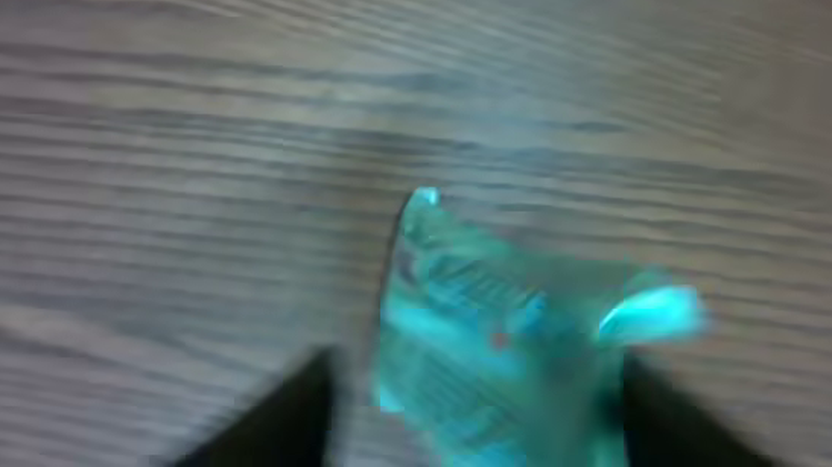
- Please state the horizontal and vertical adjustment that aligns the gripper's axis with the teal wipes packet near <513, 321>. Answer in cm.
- Right by 1.5 centimetres, then down by 5.3 centimetres
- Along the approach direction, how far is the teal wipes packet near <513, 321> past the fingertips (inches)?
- 3.1 inches
